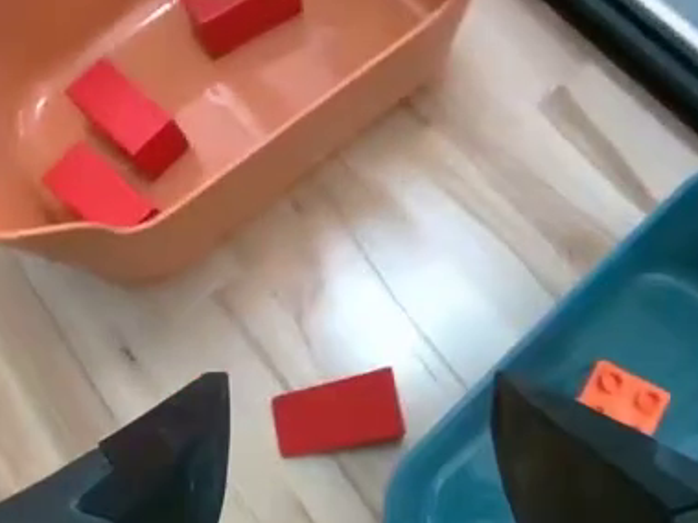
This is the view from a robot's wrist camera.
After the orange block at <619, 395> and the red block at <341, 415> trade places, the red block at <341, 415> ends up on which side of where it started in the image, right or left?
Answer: right
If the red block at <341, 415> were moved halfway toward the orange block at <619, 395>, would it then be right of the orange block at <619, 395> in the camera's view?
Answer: no
